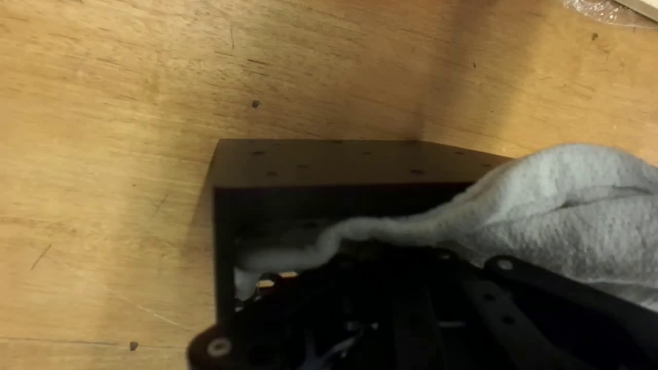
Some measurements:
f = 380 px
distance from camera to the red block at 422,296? not in frame
